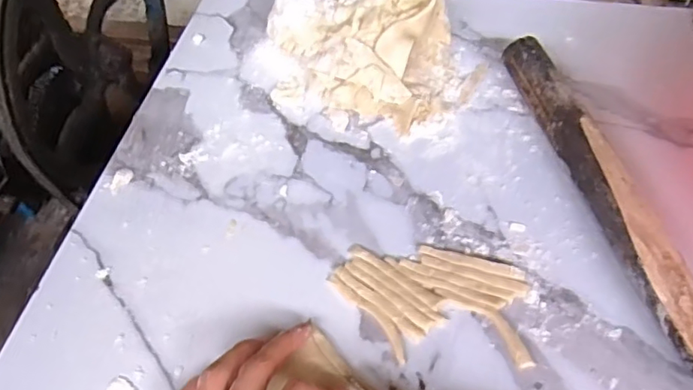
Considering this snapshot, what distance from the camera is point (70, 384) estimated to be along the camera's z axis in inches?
13.69

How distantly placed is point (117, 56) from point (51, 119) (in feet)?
0.271

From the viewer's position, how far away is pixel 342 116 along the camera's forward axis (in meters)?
0.484

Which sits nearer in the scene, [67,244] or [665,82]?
[67,244]

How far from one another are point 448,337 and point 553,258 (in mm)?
100

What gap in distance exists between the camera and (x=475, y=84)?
19.92 inches

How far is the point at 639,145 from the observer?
0.461 metres

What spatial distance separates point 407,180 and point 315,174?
0.072m

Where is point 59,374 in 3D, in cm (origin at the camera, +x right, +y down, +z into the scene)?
(-17.9, 11.3, 35.2)

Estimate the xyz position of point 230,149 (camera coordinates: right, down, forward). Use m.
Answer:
(-0.095, -0.036, 0.465)

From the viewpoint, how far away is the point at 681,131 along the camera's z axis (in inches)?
18.27

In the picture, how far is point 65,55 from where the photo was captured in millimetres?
506

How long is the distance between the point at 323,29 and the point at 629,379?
359mm

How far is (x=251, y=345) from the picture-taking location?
13.21 inches

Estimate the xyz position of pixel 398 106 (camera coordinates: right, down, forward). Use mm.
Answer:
(44, -74, 480)

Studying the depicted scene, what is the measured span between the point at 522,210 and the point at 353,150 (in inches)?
5.56

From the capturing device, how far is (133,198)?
43.7 cm

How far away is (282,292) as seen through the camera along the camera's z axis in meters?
0.383

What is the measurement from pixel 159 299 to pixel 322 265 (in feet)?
0.370

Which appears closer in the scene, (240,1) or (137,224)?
(137,224)

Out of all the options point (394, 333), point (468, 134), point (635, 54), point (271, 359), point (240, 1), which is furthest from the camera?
point (240, 1)

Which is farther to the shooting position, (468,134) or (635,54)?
(635,54)

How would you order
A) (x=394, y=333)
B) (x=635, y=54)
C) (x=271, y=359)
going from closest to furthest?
1. (x=271, y=359)
2. (x=394, y=333)
3. (x=635, y=54)
